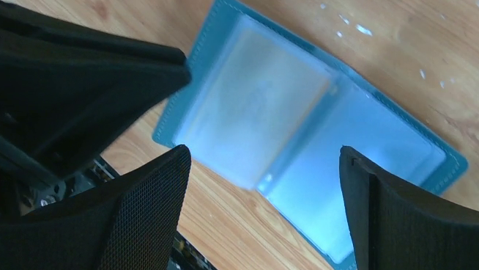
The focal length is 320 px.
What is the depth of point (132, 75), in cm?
14.8
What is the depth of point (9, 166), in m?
0.119
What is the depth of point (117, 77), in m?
0.144
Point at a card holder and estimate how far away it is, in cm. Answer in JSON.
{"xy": [276, 104], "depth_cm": 17.9}
